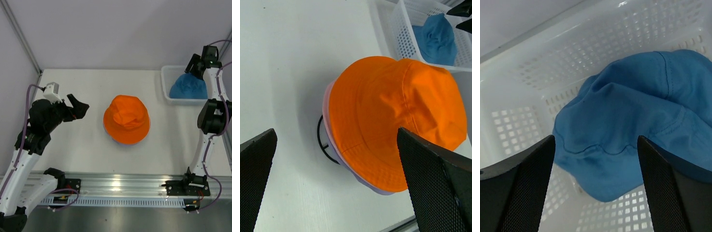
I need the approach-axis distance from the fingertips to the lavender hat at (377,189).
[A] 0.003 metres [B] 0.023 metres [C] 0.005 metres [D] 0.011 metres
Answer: B
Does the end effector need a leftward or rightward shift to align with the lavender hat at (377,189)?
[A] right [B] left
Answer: A
